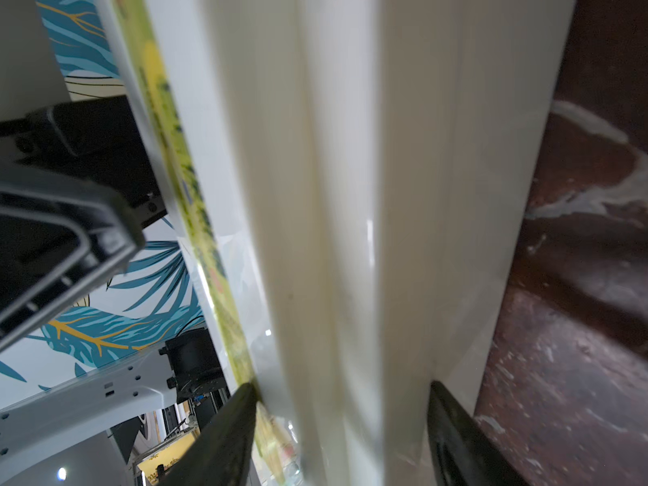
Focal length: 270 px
The surface at 542,297 has a depth from the camera of 9.6 centimeters.
Between the surface at 180,470 and the surface at 610,47, the distance is 14.1 centimeters.
The range from the camera to the surface at 180,470 is 6.3 centimeters.
